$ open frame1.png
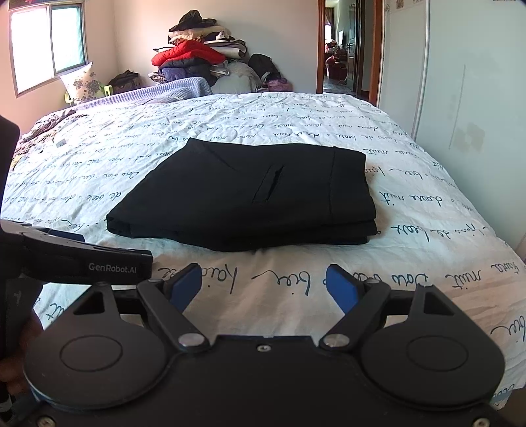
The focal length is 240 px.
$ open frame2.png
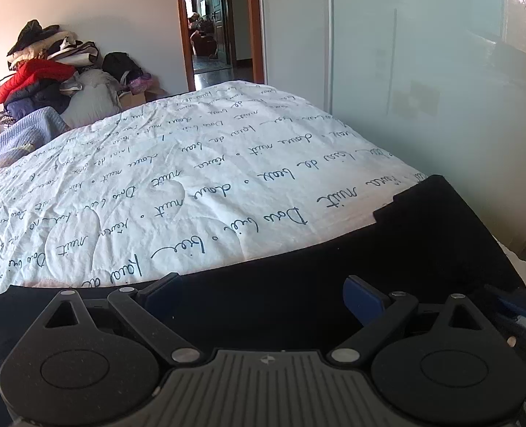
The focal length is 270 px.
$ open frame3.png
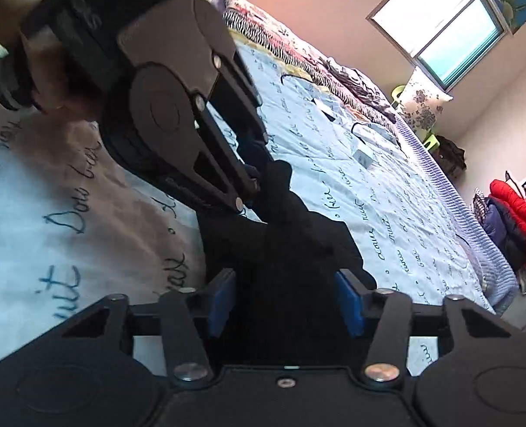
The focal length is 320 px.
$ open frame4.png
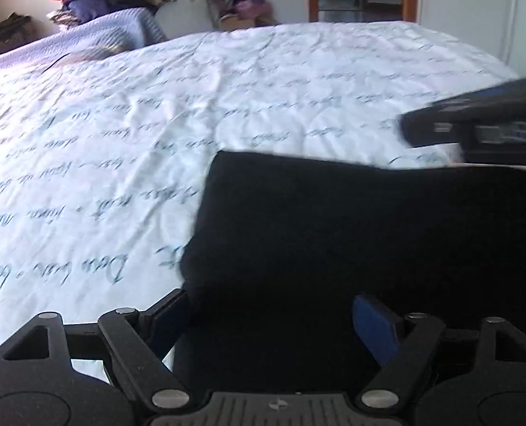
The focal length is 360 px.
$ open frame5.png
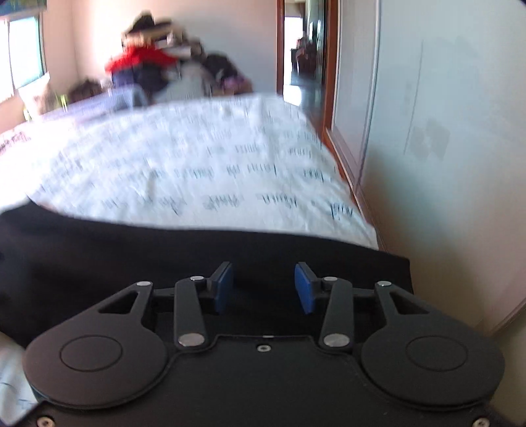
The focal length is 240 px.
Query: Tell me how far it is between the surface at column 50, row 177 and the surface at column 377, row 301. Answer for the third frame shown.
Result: Approximately 190 millimetres.
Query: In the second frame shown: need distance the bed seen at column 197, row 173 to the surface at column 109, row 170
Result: Around 157 millimetres.
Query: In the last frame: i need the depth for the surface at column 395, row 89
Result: The depth is 550 millimetres.
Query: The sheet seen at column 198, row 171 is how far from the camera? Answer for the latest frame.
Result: Close to 309 millimetres.
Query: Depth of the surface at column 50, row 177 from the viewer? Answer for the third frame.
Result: Close to 169 millimetres.
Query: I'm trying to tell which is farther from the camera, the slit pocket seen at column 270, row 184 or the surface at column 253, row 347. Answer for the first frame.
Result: The slit pocket seen at column 270, row 184 is the more distant one.
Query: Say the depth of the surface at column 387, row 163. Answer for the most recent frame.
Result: Approximately 664 millimetres.
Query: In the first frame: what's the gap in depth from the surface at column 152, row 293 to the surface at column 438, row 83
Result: Something like 549 millimetres.
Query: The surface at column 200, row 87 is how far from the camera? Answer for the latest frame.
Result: About 1913 millimetres.
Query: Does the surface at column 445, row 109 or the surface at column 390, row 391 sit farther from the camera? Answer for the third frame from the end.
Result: The farther one is the surface at column 445, row 109.
